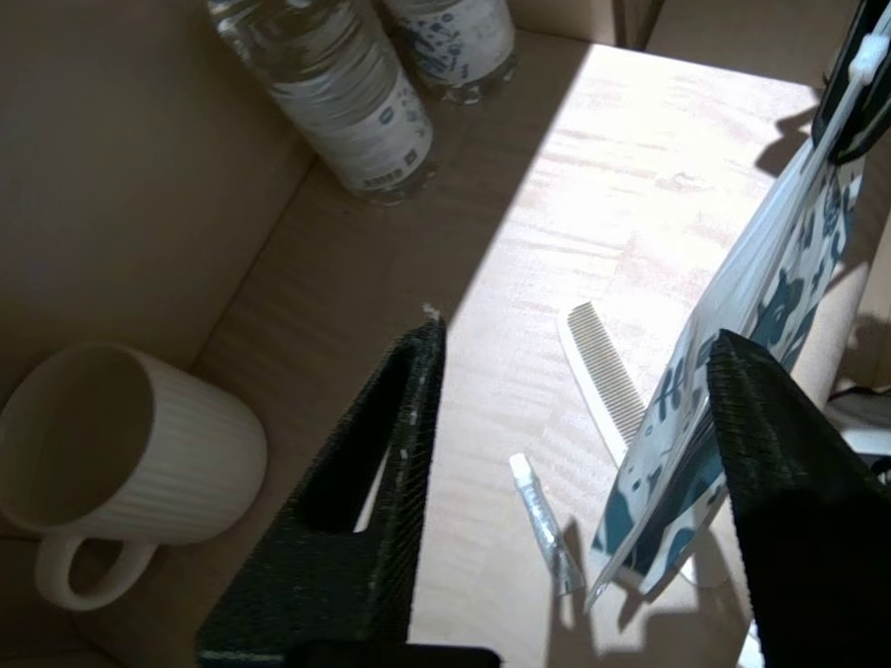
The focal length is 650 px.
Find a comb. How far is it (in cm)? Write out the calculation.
Pixel: (605, 383)
Opposite edges: (582, 393), (626, 371)
Span in the image = sqrt((626 - 582)^2 + (393 - 371)^2) = 49 px
Real span ≈ 2.7 cm
Distance from the camera = focal length * real span / span in the image = 650 * 2.7 / 49 = 35.8 cm
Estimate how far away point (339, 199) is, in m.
0.427
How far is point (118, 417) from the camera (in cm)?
31.7
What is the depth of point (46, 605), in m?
0.356
